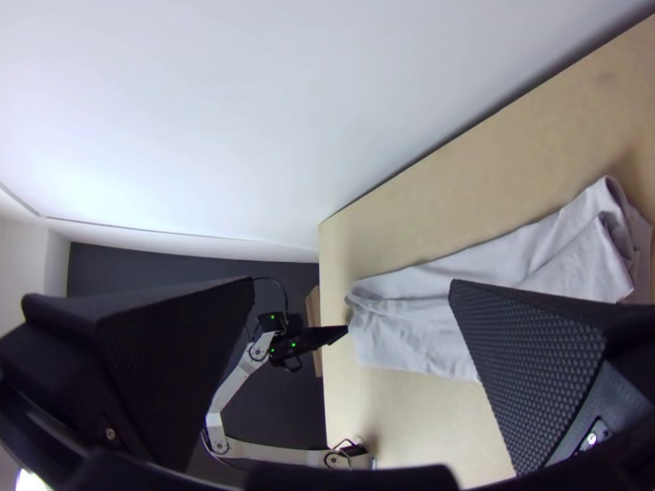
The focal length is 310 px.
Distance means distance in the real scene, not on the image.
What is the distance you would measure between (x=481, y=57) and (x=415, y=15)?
0.388 feet

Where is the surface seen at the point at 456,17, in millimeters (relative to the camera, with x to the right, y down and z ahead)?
(139, -248, 254)

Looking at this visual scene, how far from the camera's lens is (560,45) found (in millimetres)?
256

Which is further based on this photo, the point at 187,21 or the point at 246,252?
the point at 246,252

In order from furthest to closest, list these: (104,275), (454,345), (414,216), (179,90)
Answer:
(104,275), (414,216), (454,345), (179,90)

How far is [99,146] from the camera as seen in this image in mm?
495

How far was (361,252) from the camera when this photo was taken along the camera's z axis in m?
0.76

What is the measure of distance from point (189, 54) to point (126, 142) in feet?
0.96

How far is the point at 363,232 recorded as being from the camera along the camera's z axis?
74.7cm

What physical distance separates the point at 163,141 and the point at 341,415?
0.83 metres

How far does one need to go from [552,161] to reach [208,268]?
1.84 m

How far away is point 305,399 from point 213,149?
187.4 cm

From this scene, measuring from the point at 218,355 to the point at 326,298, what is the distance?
2.882ft

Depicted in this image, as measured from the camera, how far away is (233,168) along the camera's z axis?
0.65 m

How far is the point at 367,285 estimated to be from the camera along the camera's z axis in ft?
2.34

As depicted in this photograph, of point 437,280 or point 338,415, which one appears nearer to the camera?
point 437,280

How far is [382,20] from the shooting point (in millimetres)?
271

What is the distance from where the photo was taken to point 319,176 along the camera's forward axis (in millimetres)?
694

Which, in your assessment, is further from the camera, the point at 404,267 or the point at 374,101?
the point at 404,267

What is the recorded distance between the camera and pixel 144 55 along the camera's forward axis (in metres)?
0.29

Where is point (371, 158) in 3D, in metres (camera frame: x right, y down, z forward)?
(0.088, -0.174, 0.605)

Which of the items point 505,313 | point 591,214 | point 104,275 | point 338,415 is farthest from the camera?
point 104,275

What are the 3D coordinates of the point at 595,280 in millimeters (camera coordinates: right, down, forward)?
(268, 46, 230)
